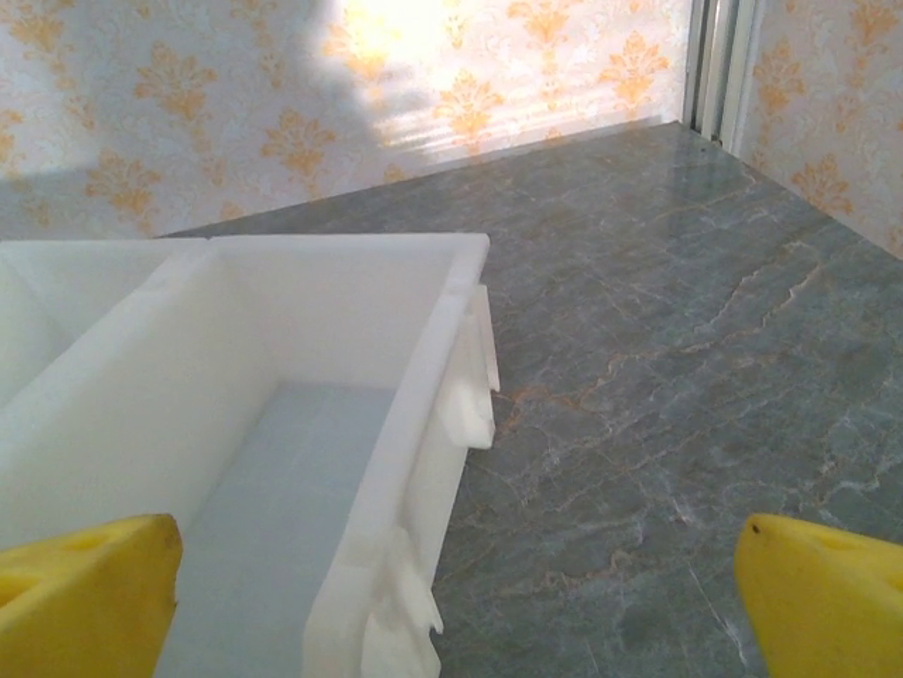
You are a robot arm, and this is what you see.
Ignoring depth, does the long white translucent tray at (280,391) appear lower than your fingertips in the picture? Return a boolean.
false
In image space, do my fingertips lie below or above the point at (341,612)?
above
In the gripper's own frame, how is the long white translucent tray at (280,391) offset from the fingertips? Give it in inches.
left: 3.3 inches, down: 2.6 inches and forward: 6.1 inches
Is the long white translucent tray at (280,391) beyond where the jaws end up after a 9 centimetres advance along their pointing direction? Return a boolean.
true
